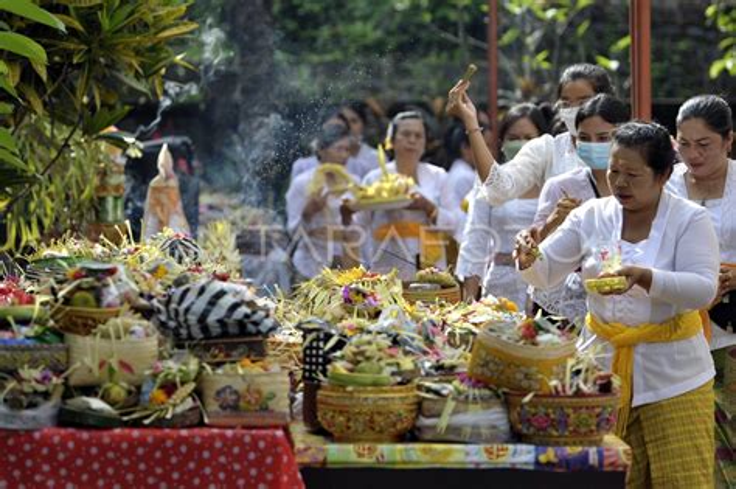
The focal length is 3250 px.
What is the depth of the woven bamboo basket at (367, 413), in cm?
865.9
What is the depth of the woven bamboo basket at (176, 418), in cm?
863.6
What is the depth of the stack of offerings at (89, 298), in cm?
887.4
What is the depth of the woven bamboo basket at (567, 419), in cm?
865.9
